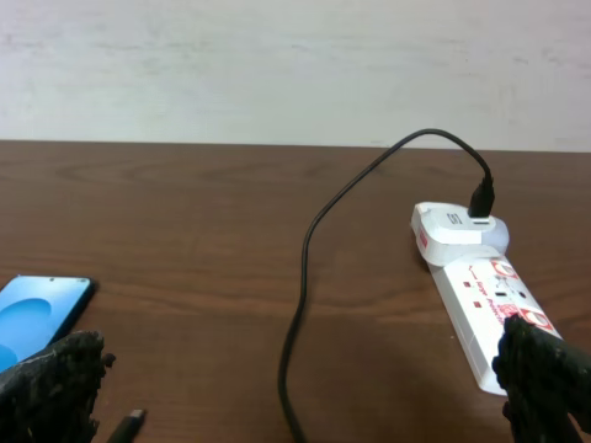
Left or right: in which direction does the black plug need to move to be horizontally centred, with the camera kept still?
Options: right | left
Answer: left
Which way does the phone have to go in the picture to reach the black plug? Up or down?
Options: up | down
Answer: up
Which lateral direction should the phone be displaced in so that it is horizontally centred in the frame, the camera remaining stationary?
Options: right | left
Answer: right
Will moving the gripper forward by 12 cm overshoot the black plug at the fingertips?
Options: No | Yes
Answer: No
